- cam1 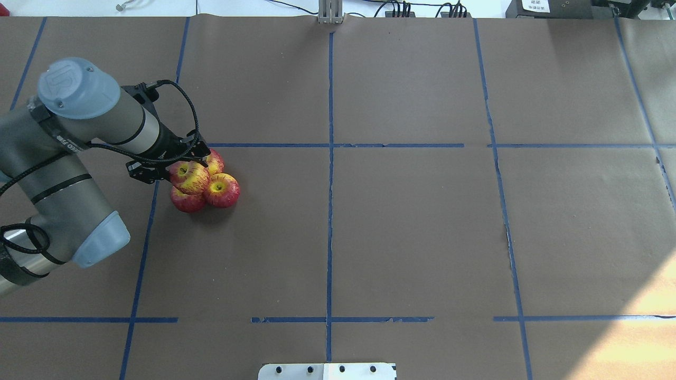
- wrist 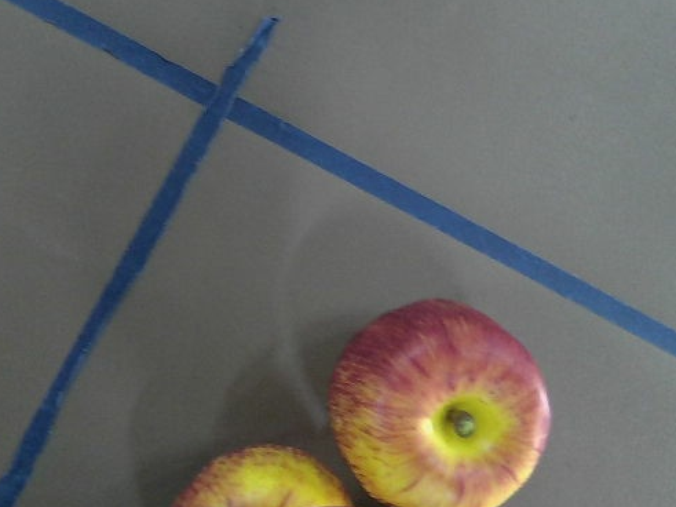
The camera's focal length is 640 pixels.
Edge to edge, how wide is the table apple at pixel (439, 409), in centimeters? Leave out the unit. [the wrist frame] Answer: 6.8
